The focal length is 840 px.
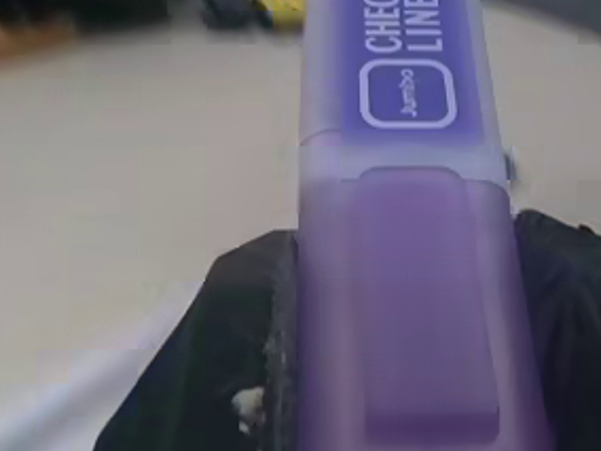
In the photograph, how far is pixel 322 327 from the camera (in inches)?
3.62

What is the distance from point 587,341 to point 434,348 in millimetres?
17

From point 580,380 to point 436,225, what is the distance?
0.089 ft

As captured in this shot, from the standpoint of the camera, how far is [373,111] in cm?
11.0

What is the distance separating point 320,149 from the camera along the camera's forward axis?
0.108 m

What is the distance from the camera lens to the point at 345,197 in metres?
0.102

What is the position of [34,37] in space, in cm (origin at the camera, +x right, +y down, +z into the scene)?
(-16.5, -11.8, 52.2)

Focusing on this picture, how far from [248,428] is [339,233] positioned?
1.47 inches

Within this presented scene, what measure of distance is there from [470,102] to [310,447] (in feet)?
0.166

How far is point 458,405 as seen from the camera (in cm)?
8.4

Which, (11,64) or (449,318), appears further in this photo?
(11,64)

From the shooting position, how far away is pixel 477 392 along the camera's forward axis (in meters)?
0.085

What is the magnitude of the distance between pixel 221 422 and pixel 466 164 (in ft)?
0.170

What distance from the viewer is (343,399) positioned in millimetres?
87

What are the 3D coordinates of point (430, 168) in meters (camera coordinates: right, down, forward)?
(0.016, -0.007, 0.103)

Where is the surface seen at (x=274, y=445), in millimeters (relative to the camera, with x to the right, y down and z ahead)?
(-2, 17, 66)

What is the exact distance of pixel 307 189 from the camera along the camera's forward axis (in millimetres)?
106

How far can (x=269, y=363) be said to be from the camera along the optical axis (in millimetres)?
72
